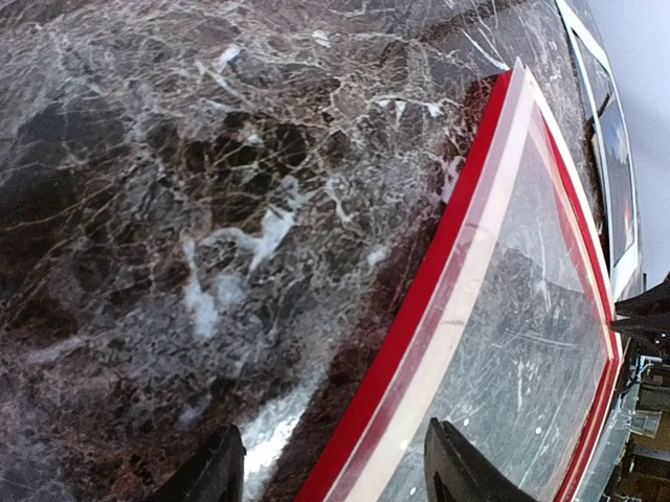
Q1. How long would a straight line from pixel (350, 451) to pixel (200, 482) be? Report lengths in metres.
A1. 0.060

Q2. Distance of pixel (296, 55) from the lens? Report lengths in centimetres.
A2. 10.7

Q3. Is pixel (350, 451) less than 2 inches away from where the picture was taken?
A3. no

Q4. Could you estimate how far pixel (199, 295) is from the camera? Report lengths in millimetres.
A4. 92

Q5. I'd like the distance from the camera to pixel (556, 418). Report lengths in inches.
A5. 10.0

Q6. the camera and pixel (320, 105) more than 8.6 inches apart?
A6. no

